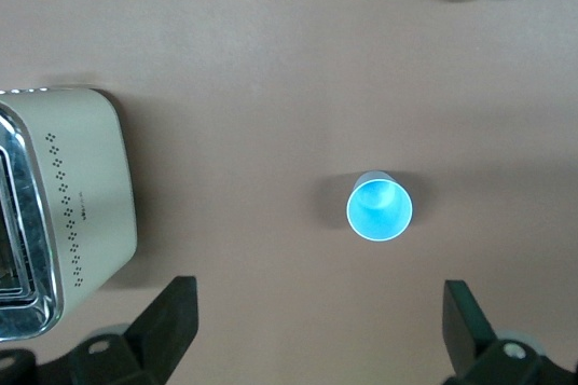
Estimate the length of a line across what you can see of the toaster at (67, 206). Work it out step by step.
Physical size ≈ 24.7 cm
Edges: (67, 90), (67, 313)
Apparent size = 313 - 90 = 223 px
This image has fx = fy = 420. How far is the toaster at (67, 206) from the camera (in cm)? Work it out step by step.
Distance = focal length × physical size / apparent size = 420 × 24.7 / 223 = 46.5 cm
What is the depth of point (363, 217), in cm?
54.4
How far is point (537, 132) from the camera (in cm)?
56.1
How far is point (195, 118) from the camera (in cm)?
56.1
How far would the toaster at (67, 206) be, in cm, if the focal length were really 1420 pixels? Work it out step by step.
Distance = focal length × physical size / apparent size = 1420 × 24.7 / 223 = 157.3 cm
